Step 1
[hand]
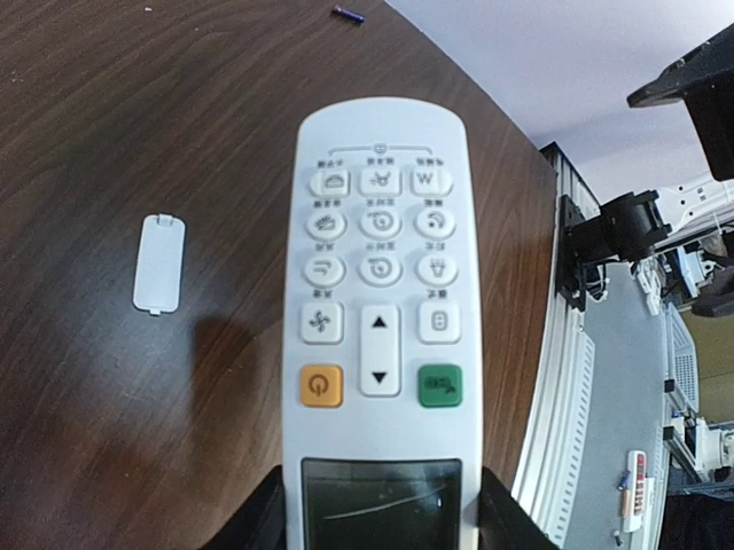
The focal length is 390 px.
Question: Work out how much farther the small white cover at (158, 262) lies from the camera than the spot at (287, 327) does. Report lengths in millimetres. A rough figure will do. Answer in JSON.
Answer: {"value_mm": 123}

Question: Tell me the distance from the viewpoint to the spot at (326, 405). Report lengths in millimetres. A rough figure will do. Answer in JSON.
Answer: {"value_mm": 81}

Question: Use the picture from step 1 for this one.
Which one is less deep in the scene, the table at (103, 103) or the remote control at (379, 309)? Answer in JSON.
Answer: {"value": "remote control"}

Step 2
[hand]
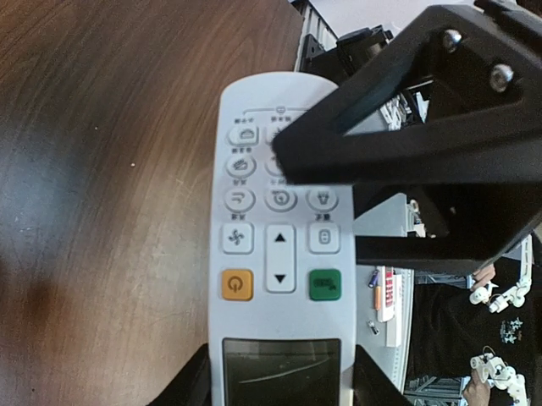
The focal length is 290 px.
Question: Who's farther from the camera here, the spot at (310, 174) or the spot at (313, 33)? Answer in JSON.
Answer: {"value": "spot at (313, 33)"}

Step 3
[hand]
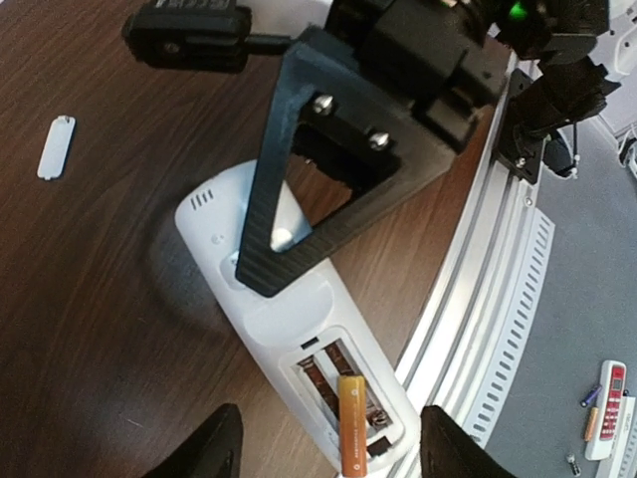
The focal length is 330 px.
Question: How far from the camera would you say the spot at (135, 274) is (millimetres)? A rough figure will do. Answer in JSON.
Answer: {"value_mm": 227}

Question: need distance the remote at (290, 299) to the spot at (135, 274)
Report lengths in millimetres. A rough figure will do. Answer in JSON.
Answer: {"value_mm": 175}

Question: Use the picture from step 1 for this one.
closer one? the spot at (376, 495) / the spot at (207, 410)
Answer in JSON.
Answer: {"value": "spot at (376, 495)"}

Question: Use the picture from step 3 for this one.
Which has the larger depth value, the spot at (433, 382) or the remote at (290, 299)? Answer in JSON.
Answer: {"value": "spot at (433, 382)"}

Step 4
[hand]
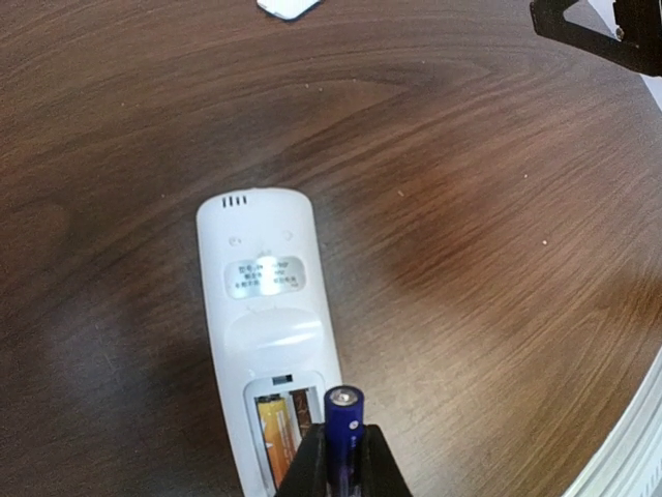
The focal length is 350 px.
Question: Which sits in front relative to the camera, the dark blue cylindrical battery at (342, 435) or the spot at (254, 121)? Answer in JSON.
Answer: {"value": "dark blue cylindrical battery at (342, 435)"}

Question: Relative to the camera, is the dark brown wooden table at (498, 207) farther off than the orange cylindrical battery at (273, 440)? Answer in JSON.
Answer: {"value": true}

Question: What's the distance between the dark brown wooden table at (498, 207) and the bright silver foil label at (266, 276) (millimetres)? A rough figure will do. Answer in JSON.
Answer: {"value_mm": 133}

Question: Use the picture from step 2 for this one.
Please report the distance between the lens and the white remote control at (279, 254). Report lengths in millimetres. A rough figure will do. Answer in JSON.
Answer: {"value_mm": 83}

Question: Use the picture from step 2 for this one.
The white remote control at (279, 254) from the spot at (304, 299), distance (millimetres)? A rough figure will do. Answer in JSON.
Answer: {"value_mm": 15}

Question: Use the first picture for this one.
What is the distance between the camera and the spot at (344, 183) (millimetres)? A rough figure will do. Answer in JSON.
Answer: {"value_mm": 92}

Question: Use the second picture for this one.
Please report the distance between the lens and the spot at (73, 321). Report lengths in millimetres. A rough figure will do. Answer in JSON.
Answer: {"value_mm": 151}

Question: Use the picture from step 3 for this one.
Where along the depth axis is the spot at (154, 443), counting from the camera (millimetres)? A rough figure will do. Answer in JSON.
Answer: {"value_mm": 202}

